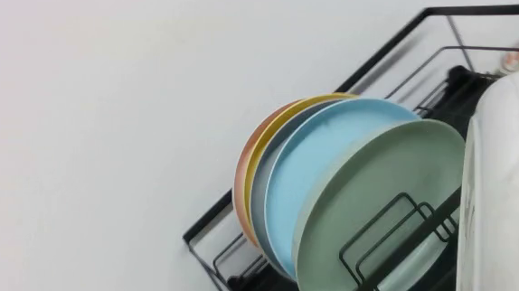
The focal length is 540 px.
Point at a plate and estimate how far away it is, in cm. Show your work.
Pixel: (323, 136)
Edges: (269, 238), (375, 100)
Size in pixels = √((375 − 269)² + (238 − 100)²) = 174 px
True size ≈ 16.1 cm
Depth = focal length × true size / size in pixels = 540 × 16.1 / 174 = 50.0 cm
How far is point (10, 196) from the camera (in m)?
0.590
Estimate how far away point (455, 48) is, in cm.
75.7
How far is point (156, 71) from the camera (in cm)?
61.4
